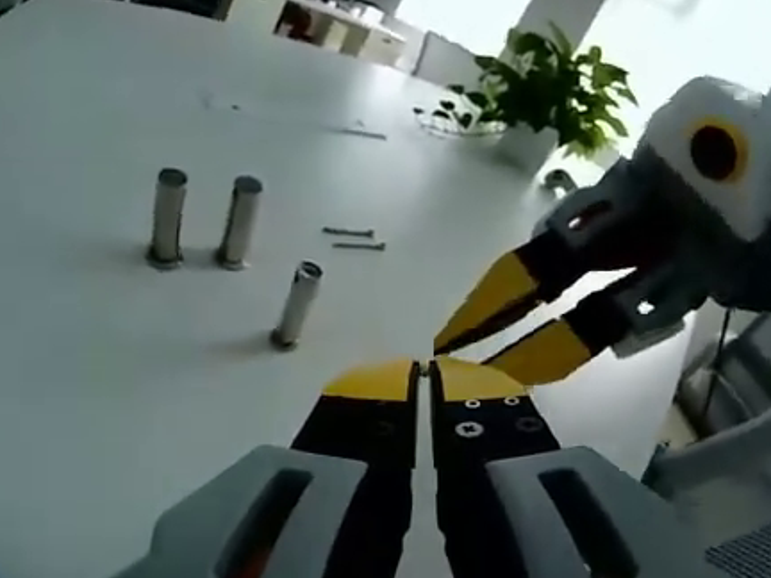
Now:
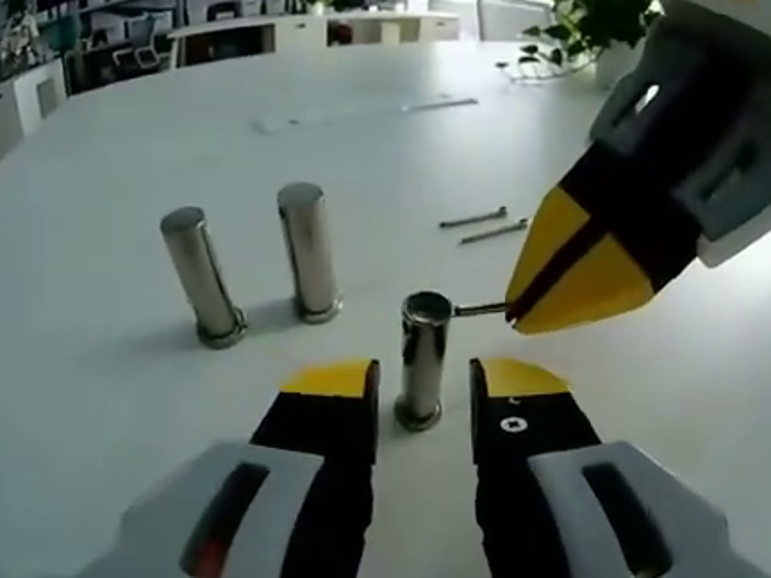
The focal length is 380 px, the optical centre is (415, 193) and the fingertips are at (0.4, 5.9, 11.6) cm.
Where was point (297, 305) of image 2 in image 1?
[219, 254]
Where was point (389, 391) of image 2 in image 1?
[271, 322]
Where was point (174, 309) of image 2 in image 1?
[126, 229]
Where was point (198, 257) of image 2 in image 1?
[174, 207]
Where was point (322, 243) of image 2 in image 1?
[251, 221]
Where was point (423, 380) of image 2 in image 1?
[294, 317]
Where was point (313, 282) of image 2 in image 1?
[237, 243]
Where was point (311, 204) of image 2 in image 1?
[254, 195]
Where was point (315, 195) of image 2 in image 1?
[257, 189]
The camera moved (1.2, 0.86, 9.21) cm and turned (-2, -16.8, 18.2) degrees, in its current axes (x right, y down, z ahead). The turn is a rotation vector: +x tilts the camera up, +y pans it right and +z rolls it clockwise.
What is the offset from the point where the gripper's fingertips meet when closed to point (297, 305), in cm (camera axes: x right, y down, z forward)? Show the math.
Same point in image 1: (219, 254)
Lens distortion: too large to triangulate
Depth by eye ≈ 17.7 cm
Right of the camera ≈ -5.9 cm
Down from the camera ≈ 5.6 cm
Offset = (right, down, depth) - fingertips = (-5.9, 5.6, 17.7) - (0.4, 5.9, 11.6) = (-6.3, -0.3, 6.1) cm
Between the fingers? no
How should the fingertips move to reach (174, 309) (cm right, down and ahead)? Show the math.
Same point in image 1: (126, 229)
Lens distortion: too large to triangulate
Depth by eye ≈ 16.3 cm
Right of the camera ≈ -12.7 cm
Down from the camera ≈ 6.1 cm
Offset = (right, down, depth) - fingertips = (-12.7, 6.1, 16.3) - (0.4, 5.9, 11.6) = (-13.1, 0.2, 4.7) cm
Between the fingers? no
